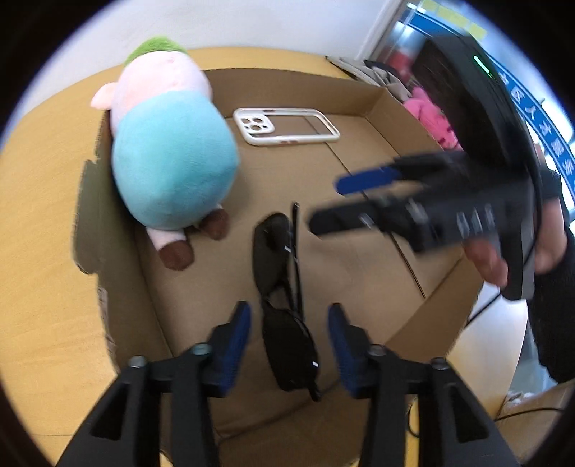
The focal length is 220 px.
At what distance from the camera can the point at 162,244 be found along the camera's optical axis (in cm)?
14.8

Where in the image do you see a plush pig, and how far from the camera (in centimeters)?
(173, 169), 10.6 centimeters

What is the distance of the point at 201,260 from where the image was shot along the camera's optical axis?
0.171m

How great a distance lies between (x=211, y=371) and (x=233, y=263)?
115mm

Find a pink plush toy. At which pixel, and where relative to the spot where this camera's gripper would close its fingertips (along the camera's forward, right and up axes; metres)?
(431, 119), offset (0.291, 0.381, 0.379)

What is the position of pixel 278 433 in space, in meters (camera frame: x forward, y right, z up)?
(0.115, -0.007, -0.130)

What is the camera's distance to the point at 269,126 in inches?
10.47

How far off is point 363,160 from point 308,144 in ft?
0.289

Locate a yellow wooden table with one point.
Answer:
(43, 252)

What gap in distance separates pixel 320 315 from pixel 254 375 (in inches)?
2.93

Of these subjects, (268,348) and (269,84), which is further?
(269,84)

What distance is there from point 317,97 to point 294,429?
40.7 centimetres

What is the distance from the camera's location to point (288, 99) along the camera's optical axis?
0.272 m

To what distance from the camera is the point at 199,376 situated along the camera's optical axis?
0.063 meters

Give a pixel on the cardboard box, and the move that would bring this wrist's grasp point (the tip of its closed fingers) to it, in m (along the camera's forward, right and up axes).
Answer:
(359, 93), offset (0.181, 0.128, 0.312)

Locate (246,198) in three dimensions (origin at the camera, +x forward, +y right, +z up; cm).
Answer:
(20.9, -4.1, 4.8)

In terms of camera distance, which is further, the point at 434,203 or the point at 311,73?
the point at 311,73

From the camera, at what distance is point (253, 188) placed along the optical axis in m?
0.217

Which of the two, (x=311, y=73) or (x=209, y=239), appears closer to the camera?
(x=209, y=239)

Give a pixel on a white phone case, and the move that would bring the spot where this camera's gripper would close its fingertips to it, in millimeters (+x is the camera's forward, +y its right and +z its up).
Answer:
(288, 126), offset (150, -1, 208)

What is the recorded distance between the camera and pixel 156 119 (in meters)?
0.100

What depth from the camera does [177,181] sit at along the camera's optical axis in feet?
0.361
